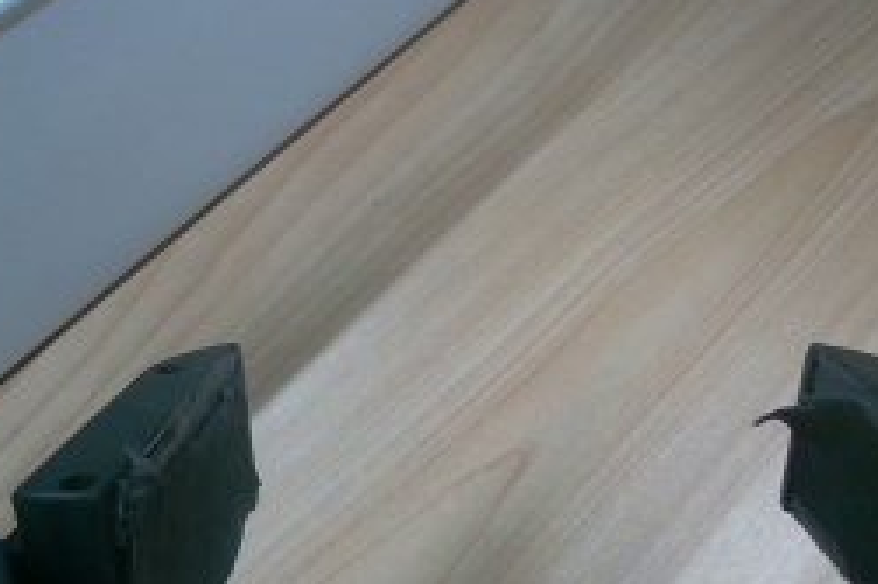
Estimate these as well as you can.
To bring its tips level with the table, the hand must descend 63 mm.
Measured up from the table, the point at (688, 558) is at 0 mm.
